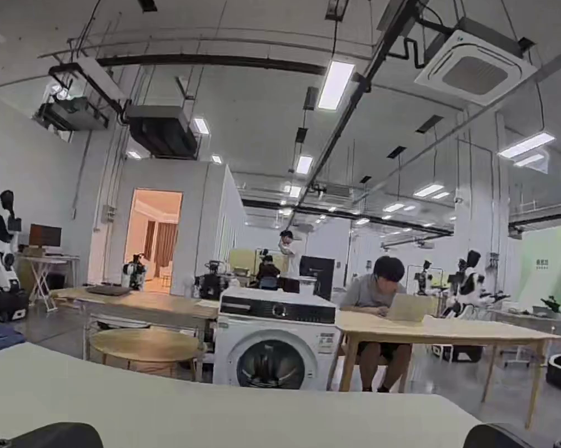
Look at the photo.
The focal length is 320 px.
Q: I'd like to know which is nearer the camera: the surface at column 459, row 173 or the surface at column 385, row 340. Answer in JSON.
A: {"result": "surface at column 385, row 340"}
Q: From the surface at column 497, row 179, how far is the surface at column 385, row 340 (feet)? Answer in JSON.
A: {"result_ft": 21.5}
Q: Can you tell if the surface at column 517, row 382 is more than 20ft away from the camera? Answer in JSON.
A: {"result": false}
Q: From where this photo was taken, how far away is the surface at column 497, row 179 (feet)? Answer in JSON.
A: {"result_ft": 19.9}
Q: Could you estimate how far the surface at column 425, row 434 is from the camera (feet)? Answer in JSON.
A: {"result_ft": 2.3}
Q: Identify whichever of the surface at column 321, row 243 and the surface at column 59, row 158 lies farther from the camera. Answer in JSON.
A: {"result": "surface at column 321, row 243"}
